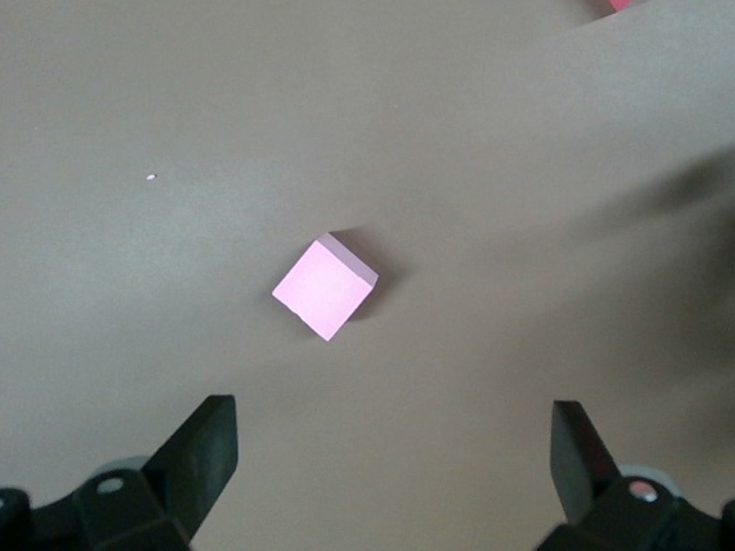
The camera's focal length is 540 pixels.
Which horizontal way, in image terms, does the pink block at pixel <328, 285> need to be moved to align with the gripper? Right
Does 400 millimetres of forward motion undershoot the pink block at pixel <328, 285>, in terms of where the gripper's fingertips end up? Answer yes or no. No
